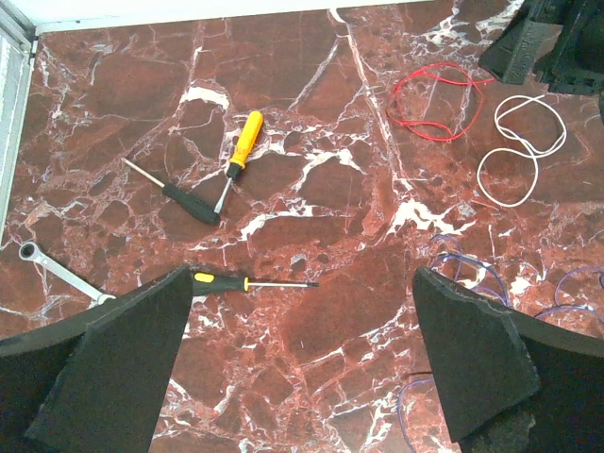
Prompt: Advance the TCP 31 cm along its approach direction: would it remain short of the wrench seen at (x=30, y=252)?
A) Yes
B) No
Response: B) No

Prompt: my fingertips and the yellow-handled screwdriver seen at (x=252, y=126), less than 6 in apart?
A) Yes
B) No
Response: B) No

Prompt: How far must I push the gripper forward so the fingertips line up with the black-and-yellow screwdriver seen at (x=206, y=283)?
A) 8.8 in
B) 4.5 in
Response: B) 4.5 in

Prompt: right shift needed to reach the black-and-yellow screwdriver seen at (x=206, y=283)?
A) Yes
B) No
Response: B) No

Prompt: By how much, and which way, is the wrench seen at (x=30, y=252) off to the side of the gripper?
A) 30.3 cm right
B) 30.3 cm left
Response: B) 30.3 cm left

